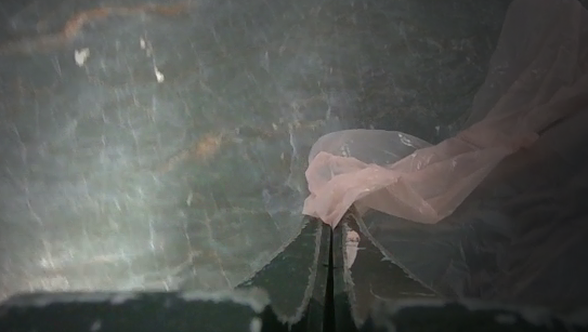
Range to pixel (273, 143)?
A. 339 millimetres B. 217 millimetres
A.
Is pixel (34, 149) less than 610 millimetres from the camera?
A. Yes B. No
A.
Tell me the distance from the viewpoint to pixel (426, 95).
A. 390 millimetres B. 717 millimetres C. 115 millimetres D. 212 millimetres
A.
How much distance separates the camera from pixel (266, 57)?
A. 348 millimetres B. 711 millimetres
A.
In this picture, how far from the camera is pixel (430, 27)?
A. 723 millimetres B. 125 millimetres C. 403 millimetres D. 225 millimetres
C.
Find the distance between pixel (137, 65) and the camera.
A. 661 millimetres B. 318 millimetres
B.
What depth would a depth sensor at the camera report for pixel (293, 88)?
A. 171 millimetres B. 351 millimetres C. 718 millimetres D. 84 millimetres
B.
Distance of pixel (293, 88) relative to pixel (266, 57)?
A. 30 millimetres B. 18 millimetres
A.
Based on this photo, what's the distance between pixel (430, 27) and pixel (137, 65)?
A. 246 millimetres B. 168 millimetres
A.
